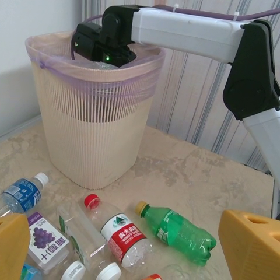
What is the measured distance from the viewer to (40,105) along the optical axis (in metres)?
0.472

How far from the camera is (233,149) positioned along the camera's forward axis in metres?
0.774

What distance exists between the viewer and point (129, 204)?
0.523 m

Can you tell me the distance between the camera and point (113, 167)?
1.706 ft

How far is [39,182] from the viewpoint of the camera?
472mm

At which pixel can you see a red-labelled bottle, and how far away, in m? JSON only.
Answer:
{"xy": [119, 230], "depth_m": 0.394}

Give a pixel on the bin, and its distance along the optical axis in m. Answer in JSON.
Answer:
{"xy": [91, 140], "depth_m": 0.437}

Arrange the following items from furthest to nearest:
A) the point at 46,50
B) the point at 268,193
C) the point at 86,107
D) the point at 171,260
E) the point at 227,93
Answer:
1. the point at 268,193
2. the point at 46,50
3. the point at 171,260
4. the point at 86,107
5. the point at 227,93

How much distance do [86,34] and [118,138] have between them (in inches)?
8.67

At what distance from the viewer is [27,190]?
1.413 ft

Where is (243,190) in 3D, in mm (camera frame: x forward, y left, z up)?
(620, -270, -131)

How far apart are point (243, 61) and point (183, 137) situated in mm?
526

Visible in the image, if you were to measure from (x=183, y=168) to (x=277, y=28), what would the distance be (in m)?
0.419

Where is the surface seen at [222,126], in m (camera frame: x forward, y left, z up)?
(0.756, -0.264, 0.044)

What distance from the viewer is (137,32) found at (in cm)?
38.9

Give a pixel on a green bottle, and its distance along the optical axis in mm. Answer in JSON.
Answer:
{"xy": [181, 230], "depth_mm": 432}

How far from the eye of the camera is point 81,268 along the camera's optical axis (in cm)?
35.5

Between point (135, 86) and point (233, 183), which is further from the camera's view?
point (233, 183)

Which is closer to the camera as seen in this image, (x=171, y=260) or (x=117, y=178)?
(x=171, y=260)
